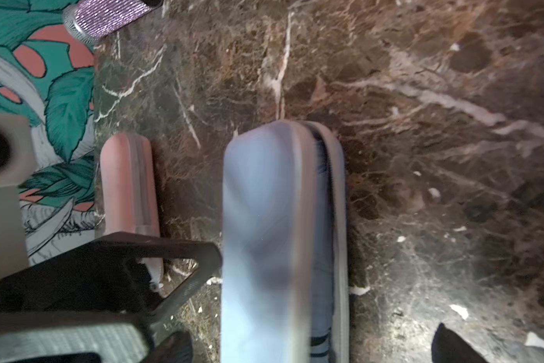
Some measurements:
If the pastel pink oblong hard-shell case at 127,171 were pushed to the right in the image, would it end up nearer the photo's centre? yes
Which of the image's two halves, left or right, should you print if you want the pastel pink oblong hard-shell case at 127,171 in the print? left
